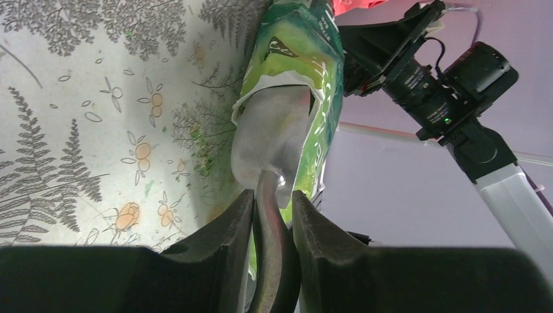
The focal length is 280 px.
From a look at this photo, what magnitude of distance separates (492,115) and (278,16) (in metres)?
0.633

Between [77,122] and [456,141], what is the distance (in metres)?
0.420

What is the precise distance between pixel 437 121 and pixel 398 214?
1.478ft

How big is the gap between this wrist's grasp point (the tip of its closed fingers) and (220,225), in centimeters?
5.7

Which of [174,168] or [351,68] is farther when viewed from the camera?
[351,68]

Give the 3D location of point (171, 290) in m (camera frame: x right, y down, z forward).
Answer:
(-0.016, 0.020, 0.042)

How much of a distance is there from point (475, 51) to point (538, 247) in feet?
0.902

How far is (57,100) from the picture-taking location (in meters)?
0.134

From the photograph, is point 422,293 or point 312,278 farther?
point 312,278

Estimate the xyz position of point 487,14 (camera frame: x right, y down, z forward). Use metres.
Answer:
(0.466, -0.322, 0.616)

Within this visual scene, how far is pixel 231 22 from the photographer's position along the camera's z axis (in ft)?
0.867

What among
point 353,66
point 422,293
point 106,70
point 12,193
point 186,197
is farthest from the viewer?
point 353,66

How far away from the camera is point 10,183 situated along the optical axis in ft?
0.399

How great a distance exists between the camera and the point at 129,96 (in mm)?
171

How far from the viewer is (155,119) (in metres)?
0.194

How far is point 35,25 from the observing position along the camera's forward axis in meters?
0.122

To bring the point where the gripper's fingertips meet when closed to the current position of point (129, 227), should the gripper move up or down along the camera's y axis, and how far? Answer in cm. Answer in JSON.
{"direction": "down", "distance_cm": 2.6}

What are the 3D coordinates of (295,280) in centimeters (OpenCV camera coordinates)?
(0.6, 4.2, 9.6)

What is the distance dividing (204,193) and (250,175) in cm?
12.1

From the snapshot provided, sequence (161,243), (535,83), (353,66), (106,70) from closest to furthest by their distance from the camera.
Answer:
(106,70) → (161,243) → (353,66) → (535,83)

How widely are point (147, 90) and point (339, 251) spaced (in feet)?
0.544

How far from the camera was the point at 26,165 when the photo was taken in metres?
0.126

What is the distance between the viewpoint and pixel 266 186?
13.7 cm

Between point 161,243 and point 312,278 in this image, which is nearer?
point 312,278

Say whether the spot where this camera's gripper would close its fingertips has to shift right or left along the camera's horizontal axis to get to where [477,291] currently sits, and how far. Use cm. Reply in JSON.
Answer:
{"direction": "right", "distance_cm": 2.4}

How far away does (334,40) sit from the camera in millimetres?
289

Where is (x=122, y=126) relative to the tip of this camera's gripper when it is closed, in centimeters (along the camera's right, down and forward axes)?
(-9.3, -3.9, 2.1)
